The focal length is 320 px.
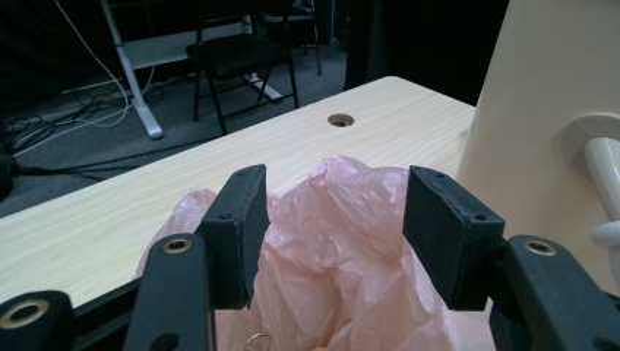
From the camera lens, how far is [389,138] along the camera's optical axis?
0.547 metres

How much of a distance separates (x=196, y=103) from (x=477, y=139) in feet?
5.563

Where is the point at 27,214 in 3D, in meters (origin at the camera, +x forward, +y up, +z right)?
(0.406, -0.050, -0.364)

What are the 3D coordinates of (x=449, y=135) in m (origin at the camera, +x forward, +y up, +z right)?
(0.557, 0.071, 0.246)

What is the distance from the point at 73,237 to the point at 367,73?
1.642 m

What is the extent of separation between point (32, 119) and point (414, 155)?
2212 mm

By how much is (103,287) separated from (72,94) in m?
2.060

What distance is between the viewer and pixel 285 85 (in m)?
2.129

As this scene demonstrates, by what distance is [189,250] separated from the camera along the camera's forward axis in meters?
0.067

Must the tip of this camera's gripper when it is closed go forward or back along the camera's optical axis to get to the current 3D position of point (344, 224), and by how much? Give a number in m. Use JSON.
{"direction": "forward", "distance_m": 0.110}

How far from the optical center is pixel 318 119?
0.597 m

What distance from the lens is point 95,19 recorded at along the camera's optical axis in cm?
169.8

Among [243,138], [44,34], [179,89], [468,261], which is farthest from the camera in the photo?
[179,89]

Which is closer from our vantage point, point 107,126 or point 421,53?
point 421,53

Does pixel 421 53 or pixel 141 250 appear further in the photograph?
pixel 421 53

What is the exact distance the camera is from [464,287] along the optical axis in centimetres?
7.7

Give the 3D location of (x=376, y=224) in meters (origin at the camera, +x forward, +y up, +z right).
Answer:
(0.208, -0.032, 0.044)

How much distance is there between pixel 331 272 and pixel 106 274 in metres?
0.258

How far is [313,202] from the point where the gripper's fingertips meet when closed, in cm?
12.2

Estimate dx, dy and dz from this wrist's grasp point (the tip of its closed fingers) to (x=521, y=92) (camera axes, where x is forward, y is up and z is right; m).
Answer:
(0.042, 0.048, 0.095)

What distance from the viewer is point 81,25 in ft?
5.507

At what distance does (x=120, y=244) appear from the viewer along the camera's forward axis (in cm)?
36.9

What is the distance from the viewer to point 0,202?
4.293 ft

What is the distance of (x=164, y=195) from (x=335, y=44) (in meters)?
2.499

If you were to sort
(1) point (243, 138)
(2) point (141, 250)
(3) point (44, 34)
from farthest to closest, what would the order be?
(3) point (44, 34) → (1) point (243, 138) → (2) point (141, 250)

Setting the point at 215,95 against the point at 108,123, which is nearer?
the point at 215,95

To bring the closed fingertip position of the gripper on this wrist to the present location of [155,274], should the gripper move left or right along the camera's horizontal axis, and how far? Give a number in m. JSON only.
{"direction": "left", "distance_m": 0.039}
